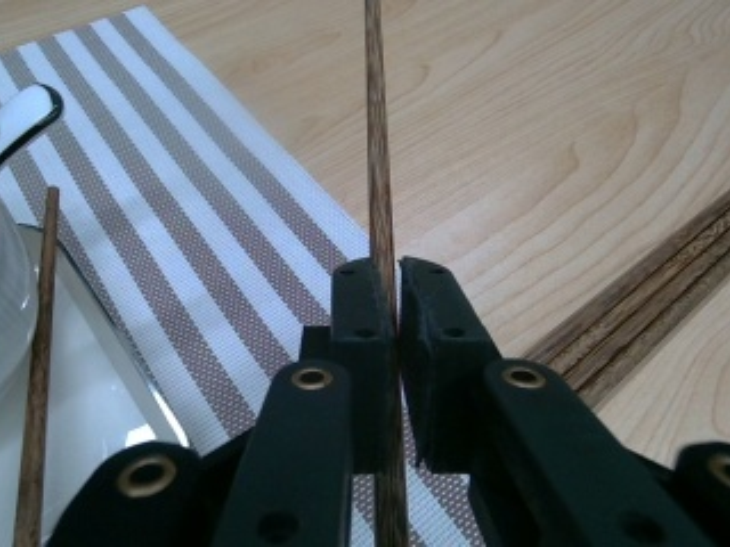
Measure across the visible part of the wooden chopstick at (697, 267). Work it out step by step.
Real span ≈ 2.7 cm
Opposite edges: (671, 237), (714, 288)
Apparent span = √((714 − 671)² + (288 − 237)²) = 67 px
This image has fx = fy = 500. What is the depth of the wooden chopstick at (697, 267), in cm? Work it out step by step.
Distance from the camera = focal length × real span / apparent span = 500 × 2.7 / 67 = 20.1 cm
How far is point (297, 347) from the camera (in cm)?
18.9
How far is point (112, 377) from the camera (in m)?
0.18
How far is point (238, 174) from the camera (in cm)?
24.0
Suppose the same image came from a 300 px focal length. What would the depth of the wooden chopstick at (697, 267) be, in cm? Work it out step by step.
Distance from the camera = focal length × real span / apparent span = 300 × 2.7 / 67 = 12.1 cm
